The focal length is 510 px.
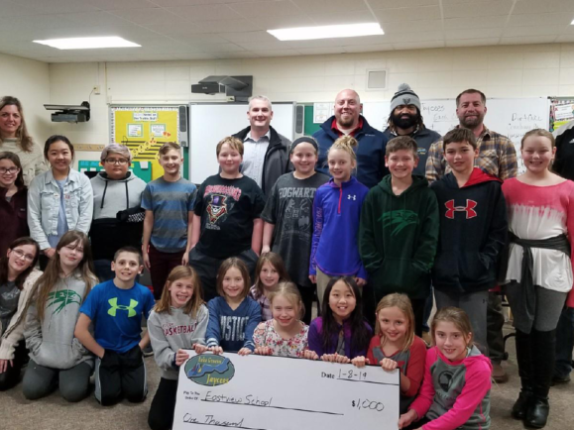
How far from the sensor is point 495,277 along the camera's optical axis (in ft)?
7.62

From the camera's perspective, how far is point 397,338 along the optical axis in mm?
2141

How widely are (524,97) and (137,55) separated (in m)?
4.80

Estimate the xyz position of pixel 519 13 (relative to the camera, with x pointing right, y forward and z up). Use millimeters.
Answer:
(2034, 4603, 1765)

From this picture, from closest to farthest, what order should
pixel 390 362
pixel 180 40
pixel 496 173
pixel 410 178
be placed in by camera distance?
pixel 390 362
pixel 410 178
pixel 496 173
pixel 180 40

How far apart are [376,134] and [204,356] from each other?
5.15ft

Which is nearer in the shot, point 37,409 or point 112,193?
point 37,409

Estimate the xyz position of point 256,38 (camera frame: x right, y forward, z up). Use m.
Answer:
(-0.34, 5.61, 1.94)

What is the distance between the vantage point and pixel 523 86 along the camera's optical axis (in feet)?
19.5

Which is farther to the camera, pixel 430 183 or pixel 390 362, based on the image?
pixel 430 183

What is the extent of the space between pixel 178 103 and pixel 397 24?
129 inches

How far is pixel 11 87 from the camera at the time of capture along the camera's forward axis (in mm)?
6815

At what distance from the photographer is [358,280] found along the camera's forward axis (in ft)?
7.93

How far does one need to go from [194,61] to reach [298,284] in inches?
202

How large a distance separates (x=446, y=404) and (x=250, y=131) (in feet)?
6.49

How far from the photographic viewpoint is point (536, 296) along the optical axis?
2.35 meters

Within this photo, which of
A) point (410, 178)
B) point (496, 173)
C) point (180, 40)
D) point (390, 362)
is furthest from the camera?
point (180, 40)

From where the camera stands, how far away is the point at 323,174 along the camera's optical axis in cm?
270

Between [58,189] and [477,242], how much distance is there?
2.26 meters

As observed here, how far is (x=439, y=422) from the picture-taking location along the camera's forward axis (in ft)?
6.53

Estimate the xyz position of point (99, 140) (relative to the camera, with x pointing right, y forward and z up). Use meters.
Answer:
(-2.74, 7.37, 1.09)

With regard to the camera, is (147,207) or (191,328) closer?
(191,328)

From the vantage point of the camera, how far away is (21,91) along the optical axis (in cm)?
697
